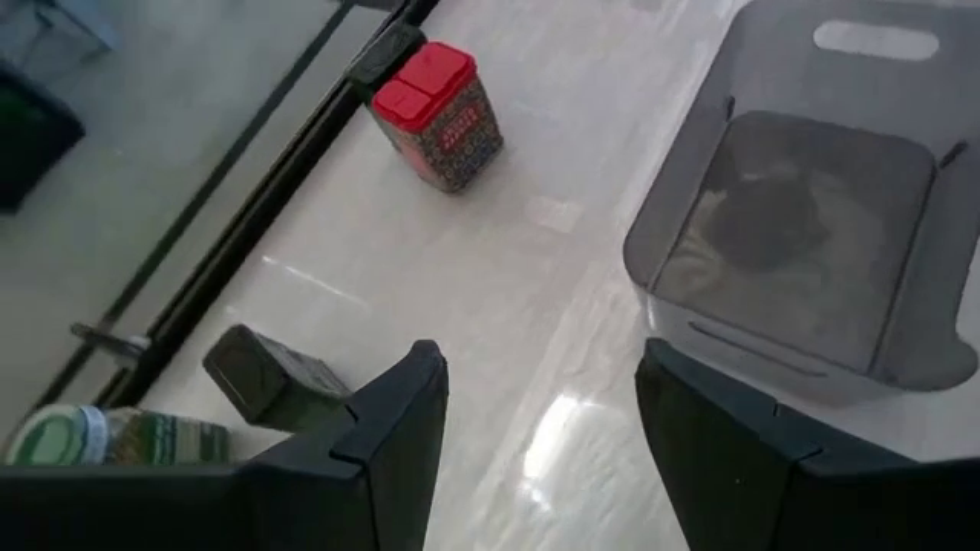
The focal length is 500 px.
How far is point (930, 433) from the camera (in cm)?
24.0
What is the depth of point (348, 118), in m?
0.444
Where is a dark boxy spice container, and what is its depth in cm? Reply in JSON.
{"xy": [434, 107], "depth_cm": 31.1}
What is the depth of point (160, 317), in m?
0.384
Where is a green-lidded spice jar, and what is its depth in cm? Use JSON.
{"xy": [72, 435], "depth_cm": 24.3}
